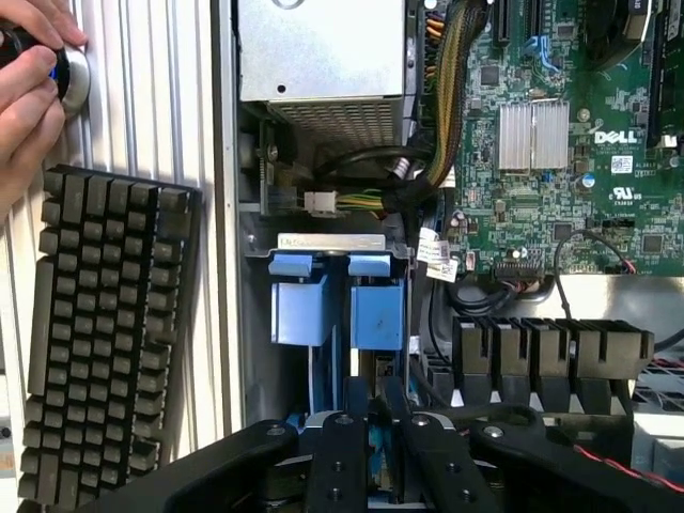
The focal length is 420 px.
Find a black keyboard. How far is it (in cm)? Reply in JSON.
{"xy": [102, 341], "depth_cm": 33.3}
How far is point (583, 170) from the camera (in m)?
0.283
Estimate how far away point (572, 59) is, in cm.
27.8
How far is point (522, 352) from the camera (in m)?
0.230
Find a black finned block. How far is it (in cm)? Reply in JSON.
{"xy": [550, 359], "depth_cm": 22.7}
